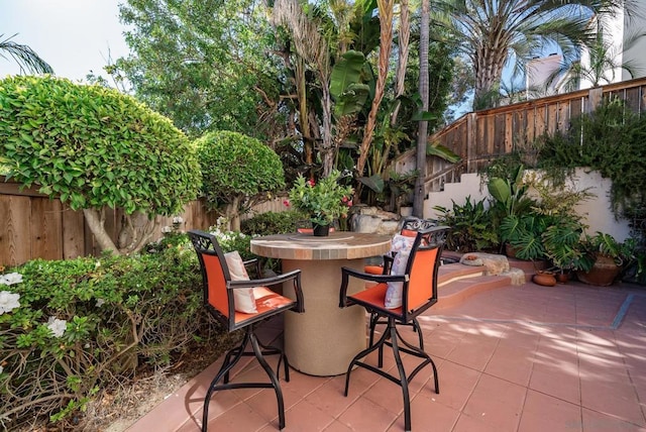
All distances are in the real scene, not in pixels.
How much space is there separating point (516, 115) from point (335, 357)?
6.35 metres

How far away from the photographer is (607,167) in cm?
470

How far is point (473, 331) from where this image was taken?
2.85 meters

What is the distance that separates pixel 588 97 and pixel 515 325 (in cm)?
476

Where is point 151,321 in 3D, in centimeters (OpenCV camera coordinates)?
(-114, 70, 195)

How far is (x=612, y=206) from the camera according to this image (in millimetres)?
4770

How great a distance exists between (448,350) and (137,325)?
7.84 ft

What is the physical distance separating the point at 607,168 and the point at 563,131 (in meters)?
1.10

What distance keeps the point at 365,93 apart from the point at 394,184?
86.2 inches

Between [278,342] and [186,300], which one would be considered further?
[278,342]

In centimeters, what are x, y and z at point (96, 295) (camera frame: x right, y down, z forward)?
(-124, 43, 161)

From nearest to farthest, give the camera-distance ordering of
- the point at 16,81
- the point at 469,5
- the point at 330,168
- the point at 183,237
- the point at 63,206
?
the point at 16,81
the point at 63,206
the point at 183,237
the point at 330,168
the point at 469,5

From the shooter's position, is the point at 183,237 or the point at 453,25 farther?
the point at 453,25

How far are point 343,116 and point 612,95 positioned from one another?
4.54 m

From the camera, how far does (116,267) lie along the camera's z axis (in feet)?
6.01

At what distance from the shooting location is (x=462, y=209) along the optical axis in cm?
578

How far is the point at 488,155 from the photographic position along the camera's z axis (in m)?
6.41

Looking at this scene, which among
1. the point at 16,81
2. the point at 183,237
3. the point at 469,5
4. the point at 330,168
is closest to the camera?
the point at 16,81

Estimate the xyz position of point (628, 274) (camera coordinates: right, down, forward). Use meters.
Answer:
(4.82, 0.92, 4.64)

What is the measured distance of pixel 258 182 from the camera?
381 centimetres

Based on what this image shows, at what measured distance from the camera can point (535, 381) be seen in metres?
2.05

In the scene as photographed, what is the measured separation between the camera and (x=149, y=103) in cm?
580

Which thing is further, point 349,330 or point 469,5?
point 469,5
